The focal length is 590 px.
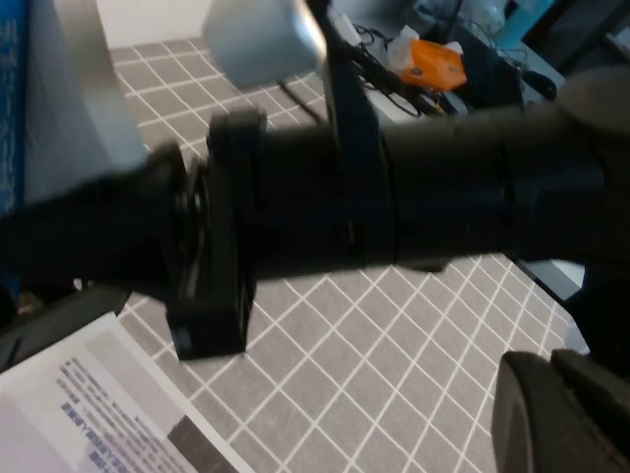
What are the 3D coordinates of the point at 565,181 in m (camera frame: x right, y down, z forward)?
(0.084, -0.021, 0.198)

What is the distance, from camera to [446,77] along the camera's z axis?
127.9 cm

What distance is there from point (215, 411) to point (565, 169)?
298mm

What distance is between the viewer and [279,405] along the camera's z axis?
449 millimetres

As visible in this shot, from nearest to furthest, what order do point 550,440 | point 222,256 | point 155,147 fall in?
point 550,440 < point 222,256 < point 155,147

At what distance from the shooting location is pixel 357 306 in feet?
1.905

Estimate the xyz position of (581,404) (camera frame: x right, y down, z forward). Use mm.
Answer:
(41, 24, 91)

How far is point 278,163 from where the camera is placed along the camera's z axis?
0.650 ft

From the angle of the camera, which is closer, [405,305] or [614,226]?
[614,226]

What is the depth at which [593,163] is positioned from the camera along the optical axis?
0.649ft

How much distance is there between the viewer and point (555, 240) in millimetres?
212

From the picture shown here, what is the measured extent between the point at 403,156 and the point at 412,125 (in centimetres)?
1.6

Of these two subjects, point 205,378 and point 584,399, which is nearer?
point 584,399

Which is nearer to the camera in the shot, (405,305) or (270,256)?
(270,256)

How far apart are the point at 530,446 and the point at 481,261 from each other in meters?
0.737

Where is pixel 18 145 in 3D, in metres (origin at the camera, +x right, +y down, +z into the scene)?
(-0.111, -0.037, 0.226)

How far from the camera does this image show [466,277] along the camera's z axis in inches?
29.05

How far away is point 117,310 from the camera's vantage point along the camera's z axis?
37.1 cm

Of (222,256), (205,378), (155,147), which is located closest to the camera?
(222,256)

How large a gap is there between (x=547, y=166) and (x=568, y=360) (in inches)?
4.27

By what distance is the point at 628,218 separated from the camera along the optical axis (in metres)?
0.203

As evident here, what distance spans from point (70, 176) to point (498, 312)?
60.6 centimetres

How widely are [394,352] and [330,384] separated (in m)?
0.097
